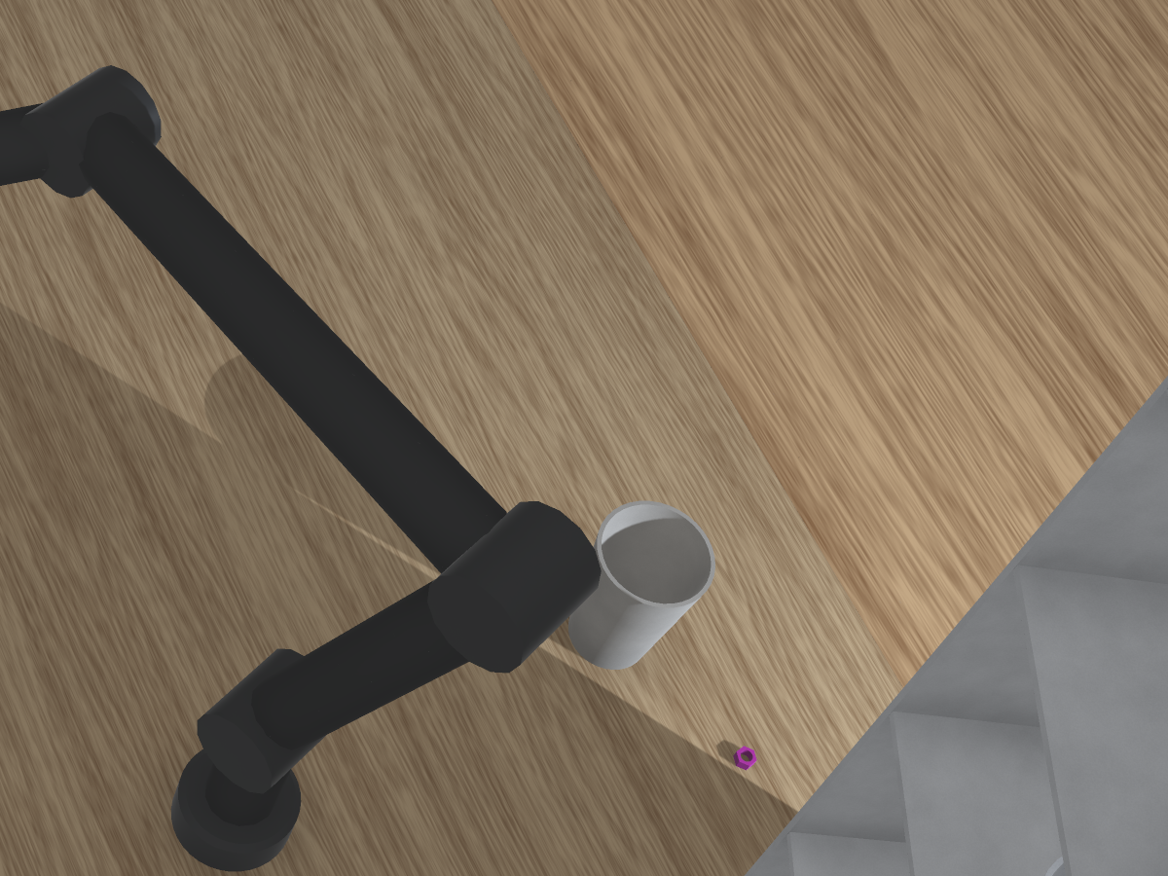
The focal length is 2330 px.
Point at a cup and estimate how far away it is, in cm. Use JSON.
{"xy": [648, 569], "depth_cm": 155.8}
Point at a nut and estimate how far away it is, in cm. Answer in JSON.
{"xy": [748, 753], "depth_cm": 155.0}
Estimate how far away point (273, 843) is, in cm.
138.3
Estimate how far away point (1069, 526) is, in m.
1.08
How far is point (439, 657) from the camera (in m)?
1.13
